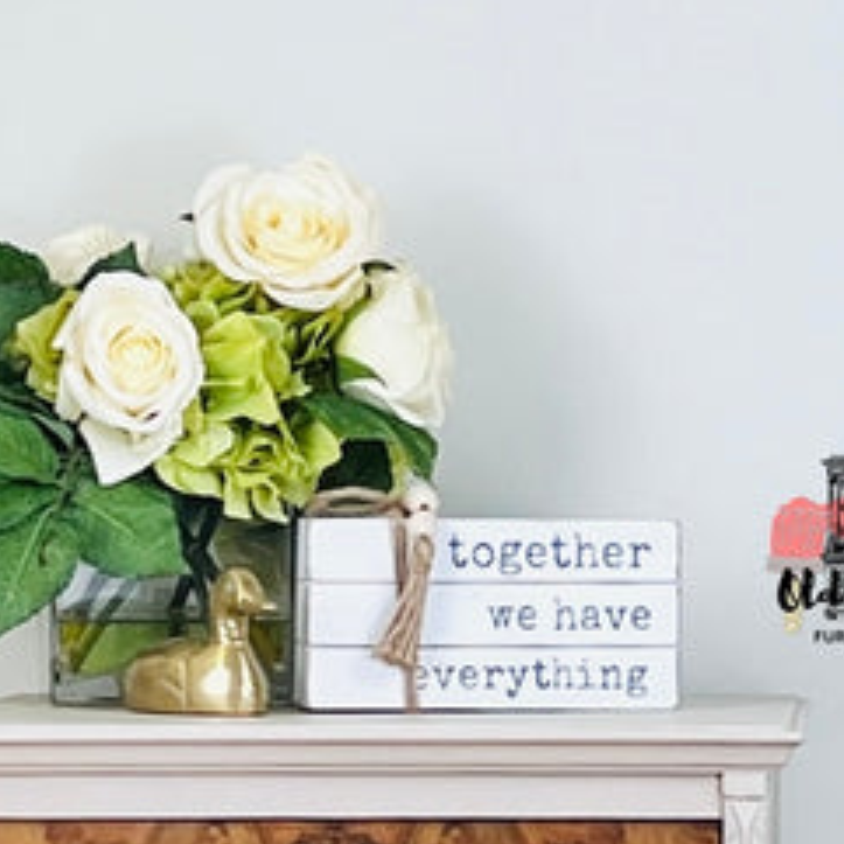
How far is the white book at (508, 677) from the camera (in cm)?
192.7
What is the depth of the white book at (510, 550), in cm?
192.8
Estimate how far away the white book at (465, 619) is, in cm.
192.7
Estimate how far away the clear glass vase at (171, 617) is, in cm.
208.6
